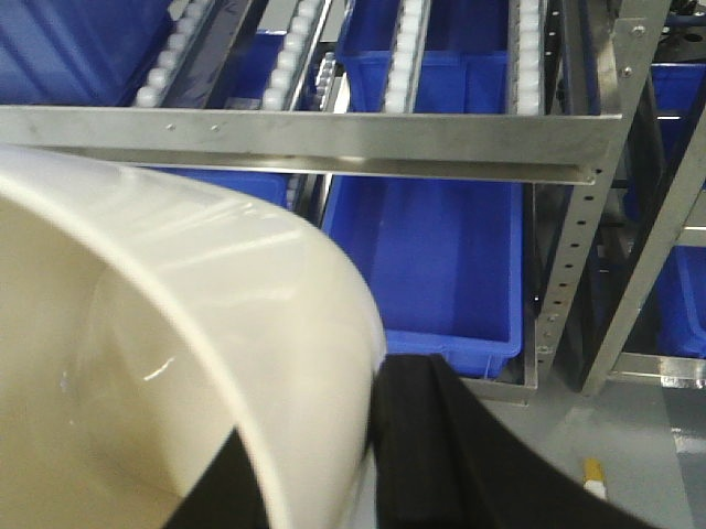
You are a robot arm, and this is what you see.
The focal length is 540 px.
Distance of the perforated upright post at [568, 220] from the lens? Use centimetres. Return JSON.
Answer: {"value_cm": 79.3}
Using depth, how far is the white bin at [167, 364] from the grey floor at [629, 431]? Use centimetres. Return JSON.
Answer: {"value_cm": 111.0}
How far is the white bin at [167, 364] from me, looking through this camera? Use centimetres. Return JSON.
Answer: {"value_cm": 16.4}
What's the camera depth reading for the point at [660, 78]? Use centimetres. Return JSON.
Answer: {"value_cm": 112.5}
